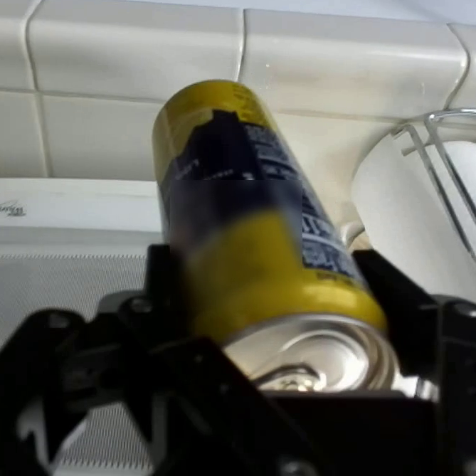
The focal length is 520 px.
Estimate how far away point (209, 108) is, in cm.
20.2
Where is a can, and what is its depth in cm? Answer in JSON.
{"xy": [282, 304], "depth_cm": 12.3}
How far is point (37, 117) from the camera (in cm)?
41.4
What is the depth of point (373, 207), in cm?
38.8
